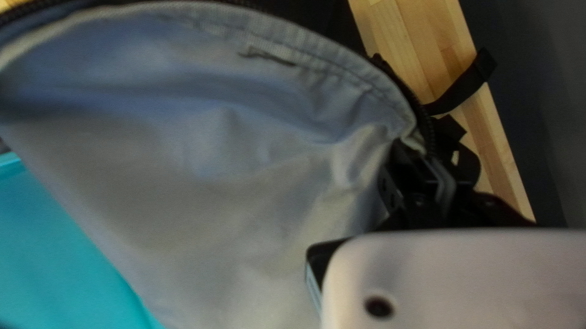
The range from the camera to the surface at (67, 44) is 13.6 centimetres.
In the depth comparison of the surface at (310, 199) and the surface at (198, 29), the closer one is the surface at (198, 29).
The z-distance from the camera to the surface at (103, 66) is 14.7 centimetres.
